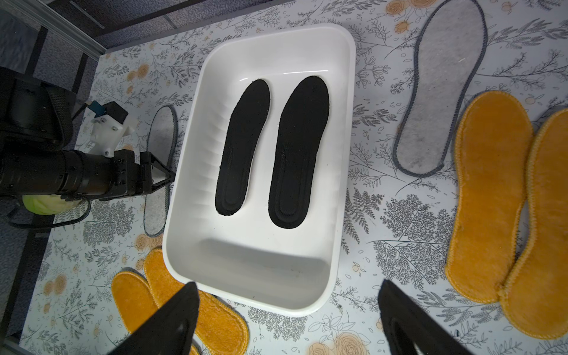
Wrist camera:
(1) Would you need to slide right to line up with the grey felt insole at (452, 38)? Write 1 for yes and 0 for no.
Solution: 1
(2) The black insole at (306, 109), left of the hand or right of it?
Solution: That's right.
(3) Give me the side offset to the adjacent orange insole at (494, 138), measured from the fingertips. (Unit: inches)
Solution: 9.9 in to the right, roughly.
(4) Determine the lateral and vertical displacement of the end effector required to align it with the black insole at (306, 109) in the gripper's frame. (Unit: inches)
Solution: It's 1.2 in to the right and 1.5 in up in the gripper's frame.
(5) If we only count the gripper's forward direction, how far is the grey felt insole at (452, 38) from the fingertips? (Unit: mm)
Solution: Something like 276 mm.
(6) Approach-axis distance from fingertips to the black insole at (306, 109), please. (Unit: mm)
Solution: It's 275 mm.
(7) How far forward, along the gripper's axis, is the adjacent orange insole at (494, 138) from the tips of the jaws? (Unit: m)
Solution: That'd be 0.176 m.
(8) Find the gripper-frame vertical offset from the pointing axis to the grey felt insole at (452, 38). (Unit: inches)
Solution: The gripper should go 5.1 in up.
